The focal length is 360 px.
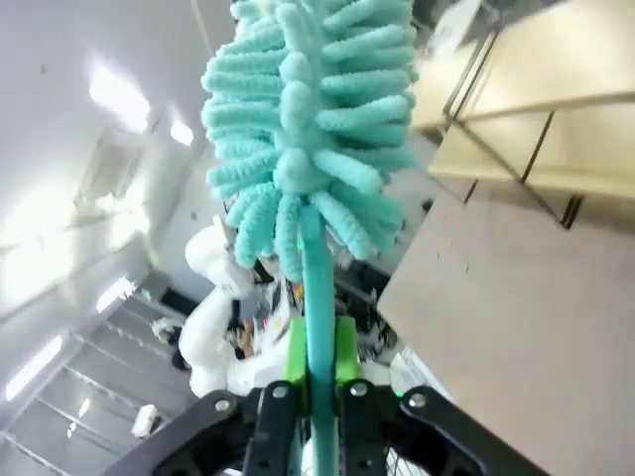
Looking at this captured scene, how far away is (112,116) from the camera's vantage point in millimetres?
2350

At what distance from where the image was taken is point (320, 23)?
0.318ft

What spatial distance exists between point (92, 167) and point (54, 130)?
2.587 feet

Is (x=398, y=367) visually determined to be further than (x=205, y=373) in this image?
Yes

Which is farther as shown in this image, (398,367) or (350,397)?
(398,367)

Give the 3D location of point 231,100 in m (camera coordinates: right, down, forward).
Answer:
(-0.028, -0.047, 0.107)

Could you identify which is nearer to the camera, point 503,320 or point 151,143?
point 503,320

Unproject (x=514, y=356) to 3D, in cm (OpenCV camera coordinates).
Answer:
(37.8, 21.3, 59.5)

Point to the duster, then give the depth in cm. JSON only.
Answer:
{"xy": [309, 129], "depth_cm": 9.8}

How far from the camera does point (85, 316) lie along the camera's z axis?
3.69 metres

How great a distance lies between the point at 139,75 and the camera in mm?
2410

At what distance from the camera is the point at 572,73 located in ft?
0.92

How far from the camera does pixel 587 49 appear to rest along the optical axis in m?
0.26

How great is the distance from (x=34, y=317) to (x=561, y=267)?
339.8 cm

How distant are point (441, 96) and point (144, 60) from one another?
263.8 cm

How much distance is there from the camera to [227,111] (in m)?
0.10

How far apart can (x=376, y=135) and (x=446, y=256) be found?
938mm

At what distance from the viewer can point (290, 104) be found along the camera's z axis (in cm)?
9.5
